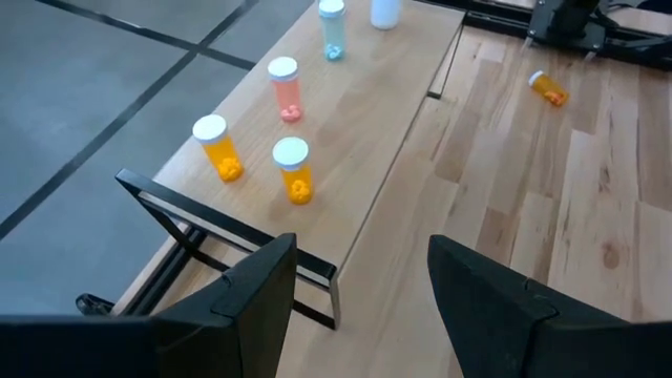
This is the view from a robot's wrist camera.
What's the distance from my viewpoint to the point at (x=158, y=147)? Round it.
162 centimetres.
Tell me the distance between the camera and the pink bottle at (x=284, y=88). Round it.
31 centimetres.
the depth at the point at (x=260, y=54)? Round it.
197 centimetres.
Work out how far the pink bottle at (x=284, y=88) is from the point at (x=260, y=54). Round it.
185 centimetres.
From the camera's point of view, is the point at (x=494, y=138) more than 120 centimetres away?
No.
